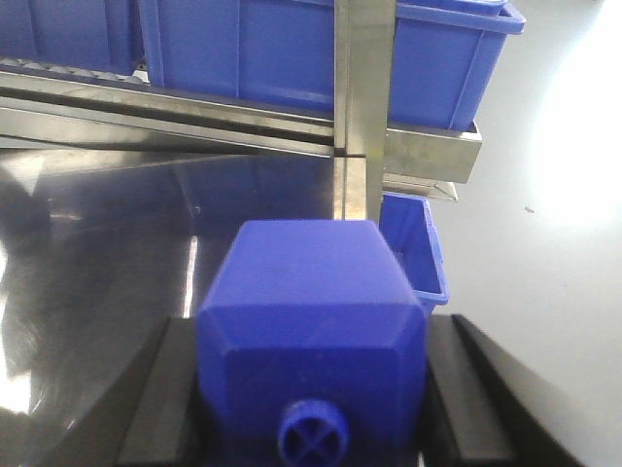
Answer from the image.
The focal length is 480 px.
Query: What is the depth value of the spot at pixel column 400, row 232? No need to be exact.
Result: 134 centimetres
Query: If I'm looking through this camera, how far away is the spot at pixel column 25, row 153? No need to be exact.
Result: 63 centimetres
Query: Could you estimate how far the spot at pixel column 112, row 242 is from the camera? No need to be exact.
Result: 48 centimetres
